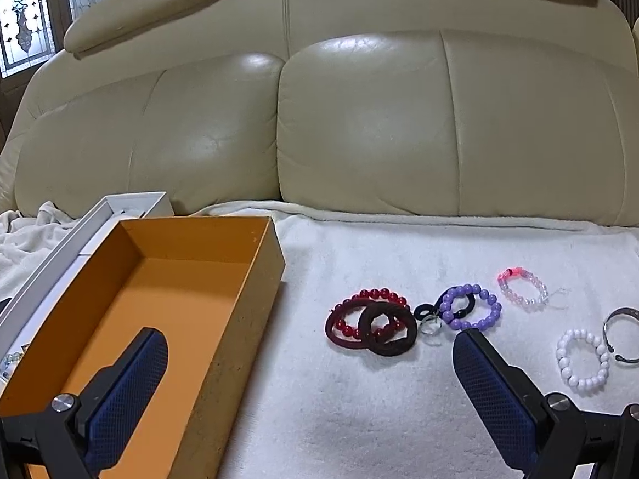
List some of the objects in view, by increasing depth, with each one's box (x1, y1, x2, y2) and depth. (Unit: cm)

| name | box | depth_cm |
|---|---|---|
| dark brown hair tie | [358, 301, 417, 357] | 24.3 |
| purple bead bracelet | [439, 283, 502, 332] | 25.3 |
| black hair tie | [414, 292, 475, 322] | 26.2 |
| red bead bracelet | [331, 288, 409, 340] | 26.9 |
| dark brown hair tie | [325, 298, 408, 350] | 27.7 |

